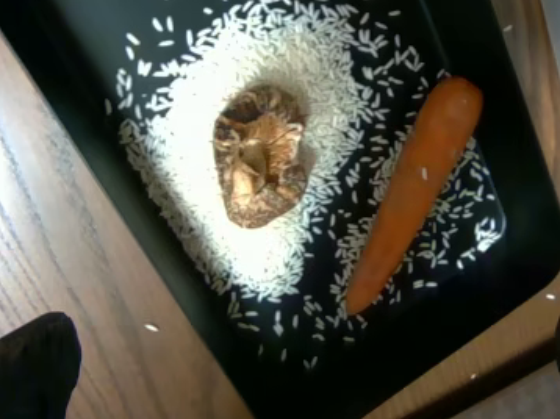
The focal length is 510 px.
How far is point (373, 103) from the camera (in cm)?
26.5
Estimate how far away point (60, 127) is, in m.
0.222
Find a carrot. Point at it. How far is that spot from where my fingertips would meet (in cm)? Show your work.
Where the fingertips would meet: at (314, 337), depth ≈ 9.5 cm
Carrot: at (452, 108), depth ≈ 25.0 cm
Ahead = object depth − fingertip depth = 25.0 − 9.5 = 15.5 cm
Right of the fingertips ≈ 6.7 cm
Down from the fingertips ≈ -5.8 cm
Straight-line distance = √(ahead² + right² + down²) = √(15.5² + 6.7² + (-5.8)²) = 17.9 cm
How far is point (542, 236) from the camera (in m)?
0.286
